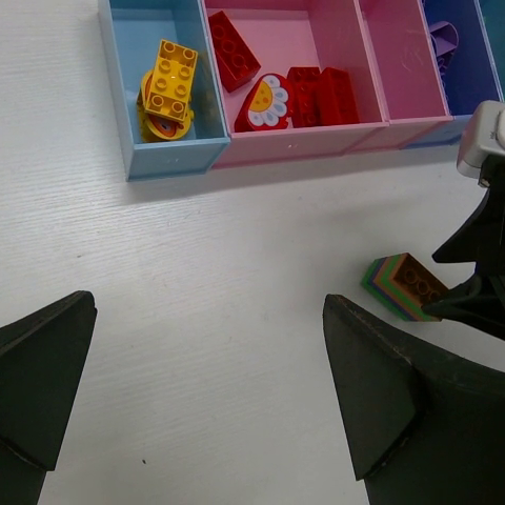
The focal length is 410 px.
Q1. Suppose the picture is rotated 270 degrees clockwise. Is the yellow lego located at (167, 102) then in the bottom or top half?
A1. bottom

Q2. Turn the photo upside down with a half-turn. Is the yellow lego located at (167, 102) then to the left or right of the red lego located at (336, 99)?
A2. right

Q3. In a selfie-style mirrored version of this photo, is the light blue end bin located at (135, 25) on the right side?
A3. yes

Q4. If this image were displayed normally, would the part of the light blue end bin located at (135, 25) show up on the right or left half?
A4. left

